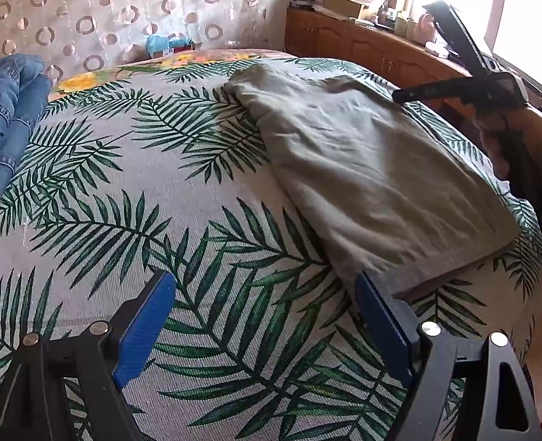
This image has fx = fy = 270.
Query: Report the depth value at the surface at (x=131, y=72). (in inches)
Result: 36.1 inches
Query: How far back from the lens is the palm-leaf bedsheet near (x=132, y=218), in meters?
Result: 0.148 meters
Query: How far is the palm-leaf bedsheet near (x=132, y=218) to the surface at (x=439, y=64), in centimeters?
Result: 137.0 centimeters
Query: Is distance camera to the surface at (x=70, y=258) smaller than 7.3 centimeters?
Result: No
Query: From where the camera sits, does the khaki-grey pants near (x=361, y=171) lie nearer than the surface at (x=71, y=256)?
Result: No
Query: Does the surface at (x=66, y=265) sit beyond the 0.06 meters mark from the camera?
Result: Yes
